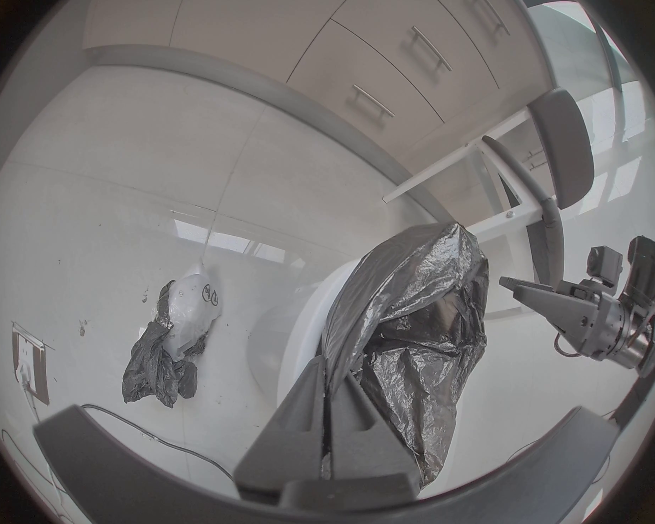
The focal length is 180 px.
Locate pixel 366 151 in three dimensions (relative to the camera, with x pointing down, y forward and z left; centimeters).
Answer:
(-43.8, 65.2, -15.6)

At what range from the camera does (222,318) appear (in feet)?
0.909

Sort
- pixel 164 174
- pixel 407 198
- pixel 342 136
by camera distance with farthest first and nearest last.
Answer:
pixel 407 198 > pixel 342 136 > pixel 164 174

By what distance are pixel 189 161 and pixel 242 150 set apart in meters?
0.134

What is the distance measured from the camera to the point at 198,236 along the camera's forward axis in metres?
0.286

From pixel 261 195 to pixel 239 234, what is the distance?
110 millimetres

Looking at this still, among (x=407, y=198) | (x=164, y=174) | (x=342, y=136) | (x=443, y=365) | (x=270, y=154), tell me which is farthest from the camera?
(x=407, y=198)

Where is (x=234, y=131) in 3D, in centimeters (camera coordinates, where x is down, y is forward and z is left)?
(-34.4, 38.3, 24.0)

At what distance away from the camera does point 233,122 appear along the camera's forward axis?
1.272 ft

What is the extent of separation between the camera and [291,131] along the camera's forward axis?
0.503 meters

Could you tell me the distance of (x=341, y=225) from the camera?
1.666 feet

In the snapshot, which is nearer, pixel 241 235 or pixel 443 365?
pixel 443 365

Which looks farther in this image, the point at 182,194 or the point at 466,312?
the point at 182,194

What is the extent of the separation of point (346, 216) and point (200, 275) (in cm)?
42.2

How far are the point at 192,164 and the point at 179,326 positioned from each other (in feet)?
1.077

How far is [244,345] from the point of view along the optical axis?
0.284 metres

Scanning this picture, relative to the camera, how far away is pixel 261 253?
35.2 centimetres

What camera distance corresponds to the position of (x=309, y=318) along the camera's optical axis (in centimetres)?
10.4

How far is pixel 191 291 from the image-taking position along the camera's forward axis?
19.7 cm

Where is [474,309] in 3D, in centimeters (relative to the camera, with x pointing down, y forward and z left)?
(5.0, 16.3, -15.9)

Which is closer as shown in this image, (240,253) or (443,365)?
(443,365)

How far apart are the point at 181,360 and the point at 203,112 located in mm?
565

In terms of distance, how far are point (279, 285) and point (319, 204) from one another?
249 mm
